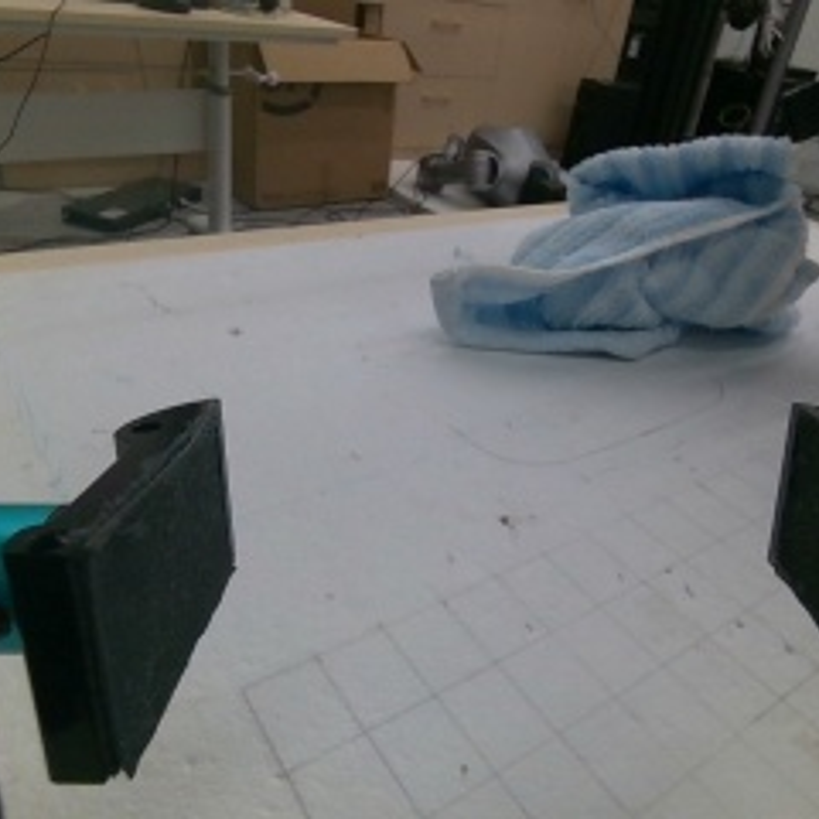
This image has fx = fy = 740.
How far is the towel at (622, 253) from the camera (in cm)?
35.6
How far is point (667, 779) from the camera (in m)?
0.168
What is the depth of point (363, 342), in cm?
33.2
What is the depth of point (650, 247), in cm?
33.2
